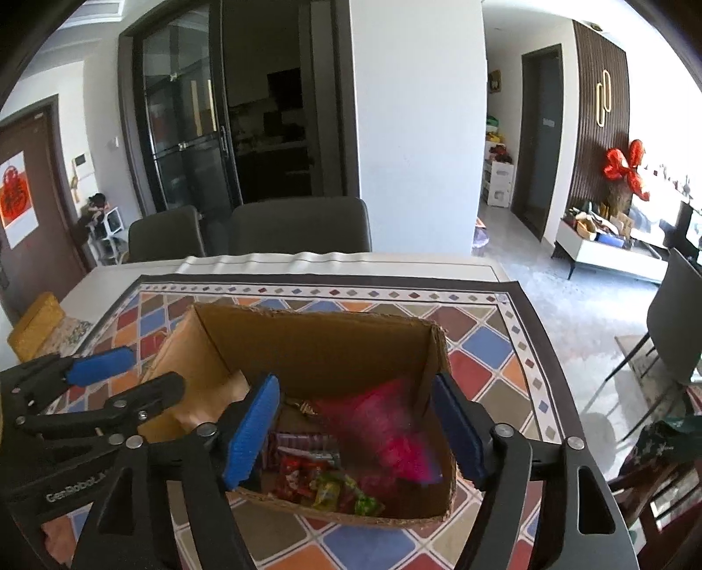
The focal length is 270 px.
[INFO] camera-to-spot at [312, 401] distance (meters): 0.30
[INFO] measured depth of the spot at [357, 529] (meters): 0.20
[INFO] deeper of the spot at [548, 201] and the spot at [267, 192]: spot at [267, 192]
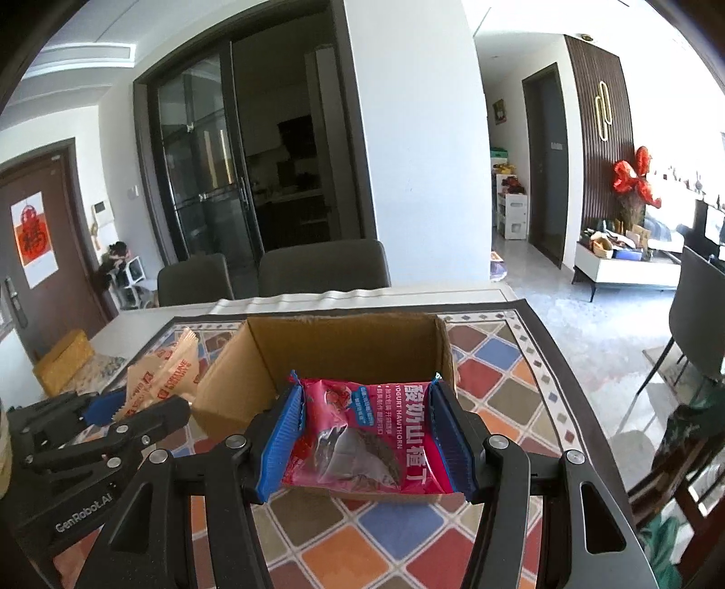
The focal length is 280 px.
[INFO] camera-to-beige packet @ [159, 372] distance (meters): 0.12
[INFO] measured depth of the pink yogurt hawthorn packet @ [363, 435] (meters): 0.10
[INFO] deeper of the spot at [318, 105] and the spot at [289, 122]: spot at [289, 122]
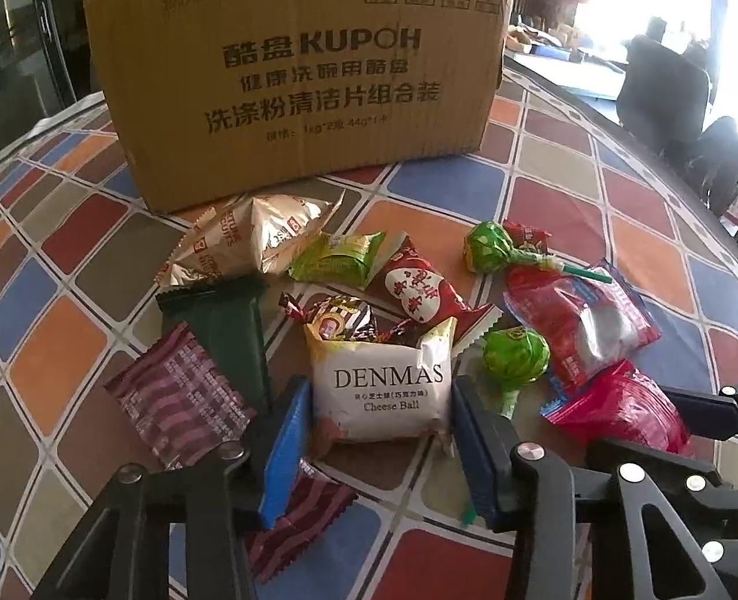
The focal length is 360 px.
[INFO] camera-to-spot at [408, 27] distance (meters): 0.14
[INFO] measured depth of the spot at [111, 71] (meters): 0.11
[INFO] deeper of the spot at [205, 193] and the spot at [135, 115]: spot at [205, 193]
